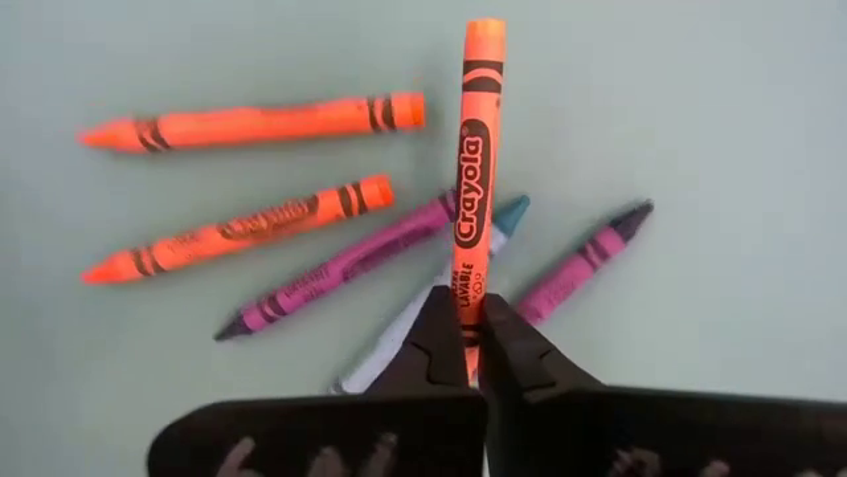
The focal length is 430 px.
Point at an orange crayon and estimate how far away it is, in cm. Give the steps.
Pixel: (310, 212)
Opposite edges: (82, 278), (391, 188)
Size in pixels = √((391 - 82)² + (278 - 188)²) = 322 px
Real size ≈ 9.0 cm
Depth = focal length × real size / size in pixels = 430 × 9.0 / 322 = 12.0 cm
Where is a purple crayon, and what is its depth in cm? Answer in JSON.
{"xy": [425, 223], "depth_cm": 11.8}
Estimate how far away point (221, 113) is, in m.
0.11
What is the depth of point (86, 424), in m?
0.13
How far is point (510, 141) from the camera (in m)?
0.12
